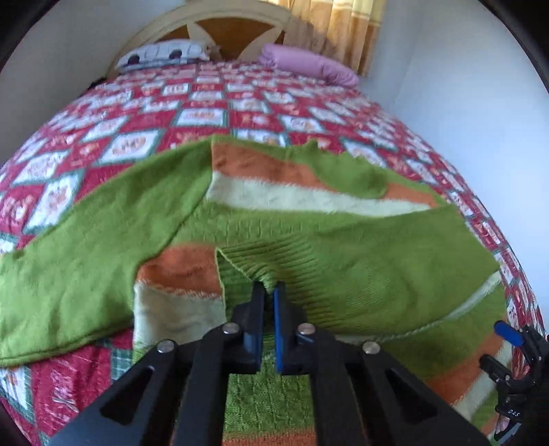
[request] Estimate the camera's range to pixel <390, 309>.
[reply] It's roughly 125 mm from the lens.
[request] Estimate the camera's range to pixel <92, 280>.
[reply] It's roughly 106 mm from the lens.
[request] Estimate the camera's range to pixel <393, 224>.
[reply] It's roughly 188 mm from the lens.
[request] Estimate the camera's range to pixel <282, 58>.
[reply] It's roughly 804 mm from the lens.
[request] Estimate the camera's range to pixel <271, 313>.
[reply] It's roughly 108 mm from the lens.
